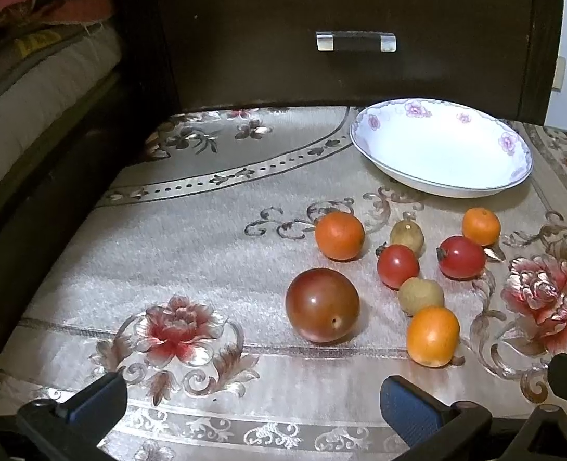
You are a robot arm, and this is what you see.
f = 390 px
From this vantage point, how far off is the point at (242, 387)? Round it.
19 centimetres

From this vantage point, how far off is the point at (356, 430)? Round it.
17 centimetres

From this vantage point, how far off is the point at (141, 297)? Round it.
25 centimetres

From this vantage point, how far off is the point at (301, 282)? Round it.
21 centimetres

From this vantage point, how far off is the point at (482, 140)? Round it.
37 centimetres

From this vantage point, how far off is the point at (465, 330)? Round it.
21 centimetres

